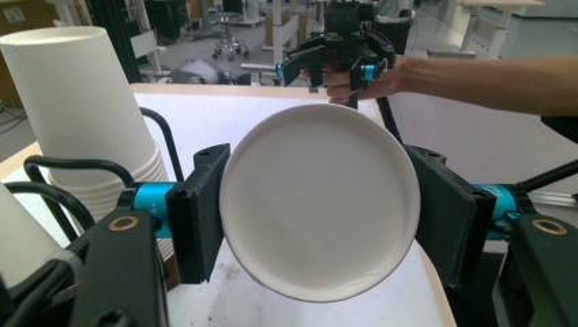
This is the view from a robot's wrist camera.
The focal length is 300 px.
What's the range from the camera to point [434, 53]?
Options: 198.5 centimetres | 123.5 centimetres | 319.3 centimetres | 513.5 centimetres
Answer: 319.3 centimetres
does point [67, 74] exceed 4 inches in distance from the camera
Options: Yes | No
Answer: Yes
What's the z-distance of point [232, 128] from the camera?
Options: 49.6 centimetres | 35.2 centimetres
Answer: 49.6 centimetres
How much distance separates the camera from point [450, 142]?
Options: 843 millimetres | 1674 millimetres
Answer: 1674 millimetres
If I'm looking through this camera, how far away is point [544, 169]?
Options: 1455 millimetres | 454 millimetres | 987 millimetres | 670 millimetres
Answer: 1455 millimetres
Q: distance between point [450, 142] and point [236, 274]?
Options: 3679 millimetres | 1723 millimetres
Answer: 1723 millimetres
